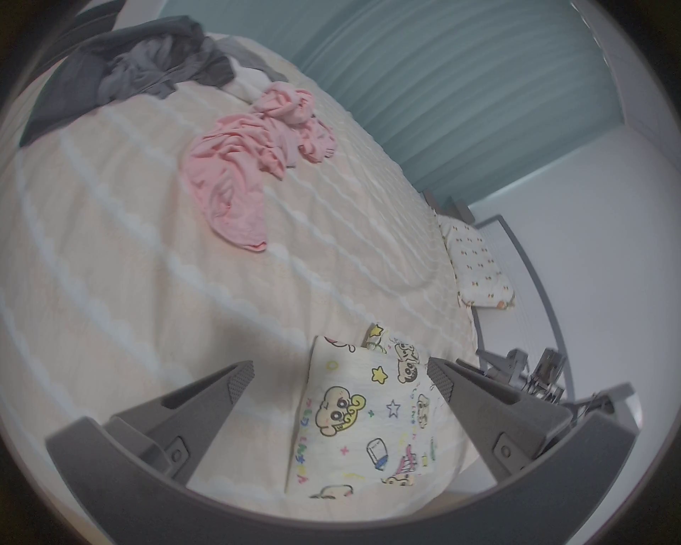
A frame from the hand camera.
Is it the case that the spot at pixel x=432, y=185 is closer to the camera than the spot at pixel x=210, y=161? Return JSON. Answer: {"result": false}
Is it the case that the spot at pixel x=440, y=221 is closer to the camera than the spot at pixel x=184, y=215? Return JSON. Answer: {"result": false}
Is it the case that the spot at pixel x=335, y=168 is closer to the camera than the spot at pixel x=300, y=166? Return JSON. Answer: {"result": false}
